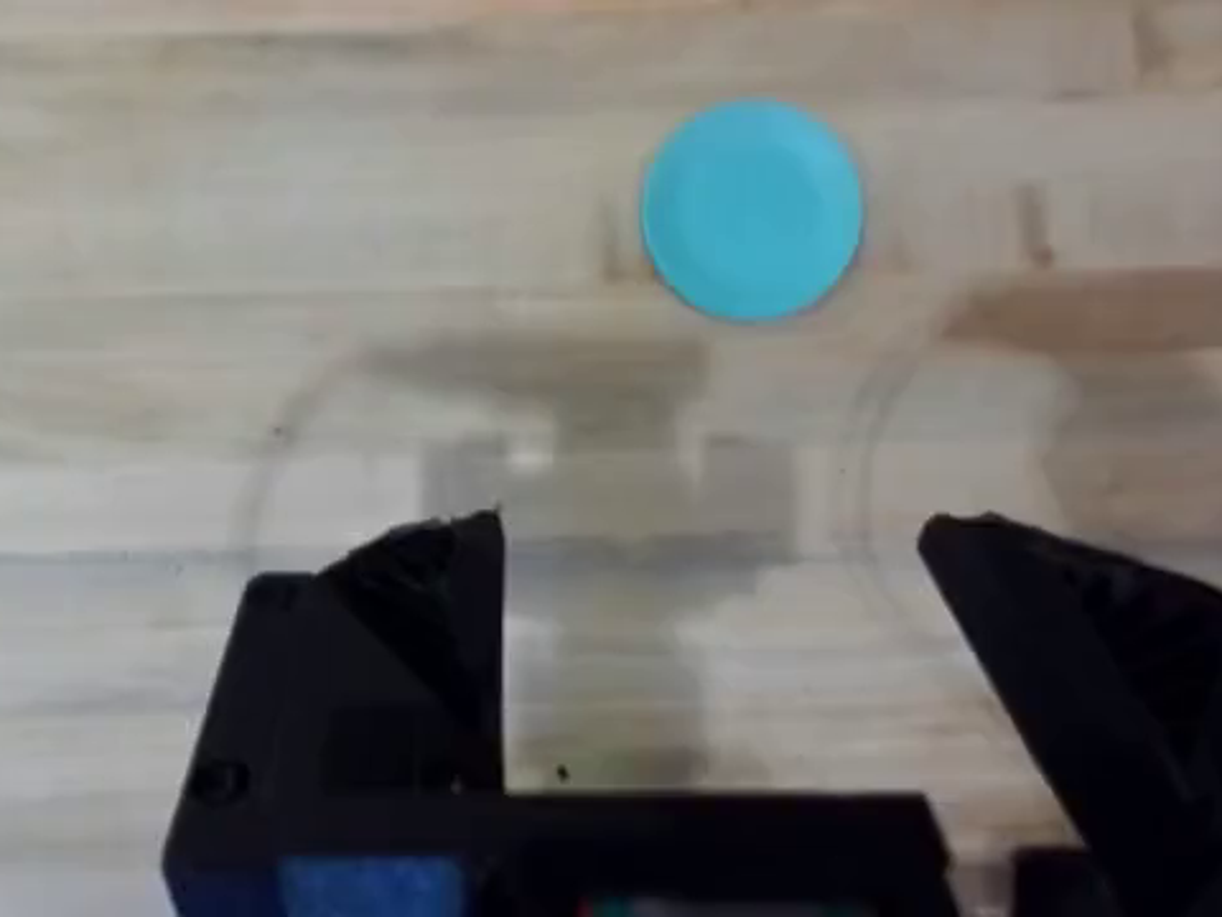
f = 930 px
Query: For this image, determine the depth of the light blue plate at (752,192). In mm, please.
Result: 487mm or so.
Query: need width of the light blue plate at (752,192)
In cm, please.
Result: Close to 11.4cm.
